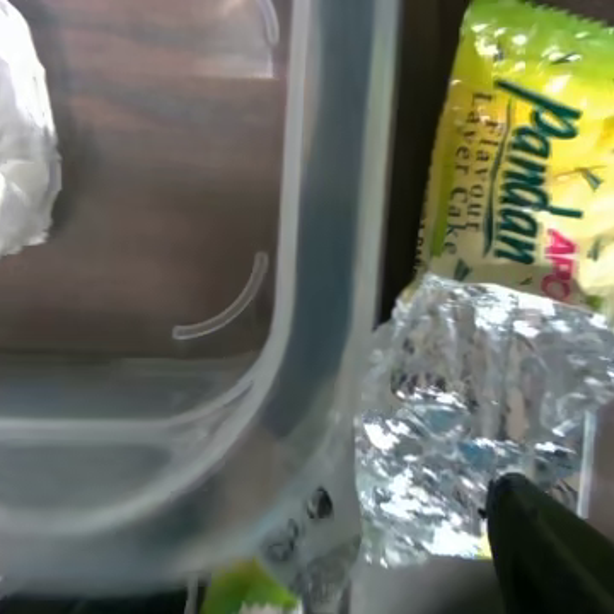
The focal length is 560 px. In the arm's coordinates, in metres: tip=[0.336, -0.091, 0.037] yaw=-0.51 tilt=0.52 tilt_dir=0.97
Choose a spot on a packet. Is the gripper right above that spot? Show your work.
Packet: at (556, 171)
Going straight down, the gripper lands at: (327, 464)
Gap right in the picture ≈ 0.054 m
Gap up in the picture ≈ 0.069 m
Picture right, in the arm's axes = (cos(yaw), sin(yaw)) = (cos(-0.51), sin(-0.51)) = (0.873, -0.488)
Picture up, in the arm's axes = (-sin(yaw), cos(yaw)) = (0.488, 0.873)
Move = gap right × picture right + gap up × picture up = 0.054 × (0.873, -0.488) + 0.069 × (0.488, 0.873) = (0.081, 0.034) m
Target = tip + move = (0.336, -0.091) + (0.081, 0.034) = (0.417, -0.057) m
Distance to move = √(0.081² + 0.034²) = 0.088 m
Lined up (within 0.02 m)? 0.088 ≥ 0.02, so no
